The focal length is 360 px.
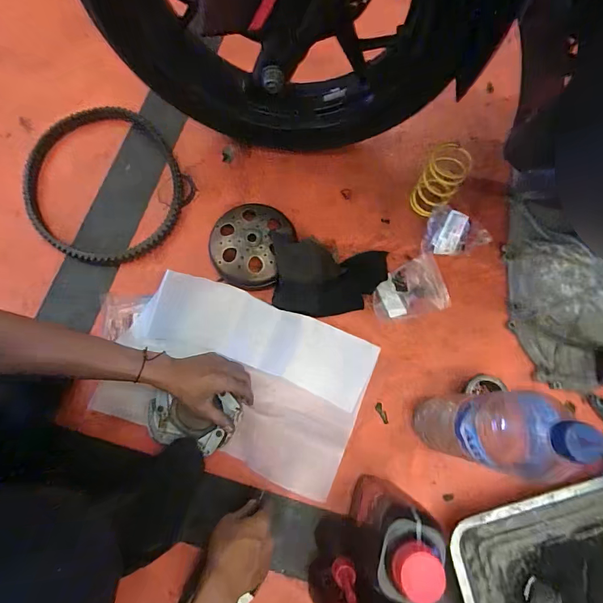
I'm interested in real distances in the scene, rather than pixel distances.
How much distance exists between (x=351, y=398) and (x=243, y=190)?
1.519ft

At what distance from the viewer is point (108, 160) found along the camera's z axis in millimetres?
743

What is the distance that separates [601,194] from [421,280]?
1.035 ft

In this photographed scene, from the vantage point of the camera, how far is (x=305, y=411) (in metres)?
0.572

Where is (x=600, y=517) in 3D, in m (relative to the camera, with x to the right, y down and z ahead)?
(0.449, 0.324, 0.540)

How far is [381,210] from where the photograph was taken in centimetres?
69.3

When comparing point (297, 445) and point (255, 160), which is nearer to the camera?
point (297, 445)

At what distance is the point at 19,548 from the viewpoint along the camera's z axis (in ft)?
1.510

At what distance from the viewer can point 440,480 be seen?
55.9cm

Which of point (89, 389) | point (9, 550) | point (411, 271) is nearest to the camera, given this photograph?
point (9, 550)

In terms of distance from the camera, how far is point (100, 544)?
492 mm

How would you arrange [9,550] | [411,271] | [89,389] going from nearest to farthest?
[9,550] < [89,389] < [411,271]

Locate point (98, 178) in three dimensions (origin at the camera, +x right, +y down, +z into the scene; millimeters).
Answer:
(-416, -253, 738)

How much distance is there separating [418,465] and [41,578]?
528mm

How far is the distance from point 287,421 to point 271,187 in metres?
0.455

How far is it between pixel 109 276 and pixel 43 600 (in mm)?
486

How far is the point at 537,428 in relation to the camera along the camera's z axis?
41.0 centimetres

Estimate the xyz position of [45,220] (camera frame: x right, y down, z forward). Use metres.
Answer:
(-0.494, -0.156, 0.693)

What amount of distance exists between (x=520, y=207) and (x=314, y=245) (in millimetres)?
394

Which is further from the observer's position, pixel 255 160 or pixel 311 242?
pixel 255 160

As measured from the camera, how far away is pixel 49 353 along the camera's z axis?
1.315ft

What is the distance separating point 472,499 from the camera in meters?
0.549

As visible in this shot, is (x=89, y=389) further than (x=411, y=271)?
No
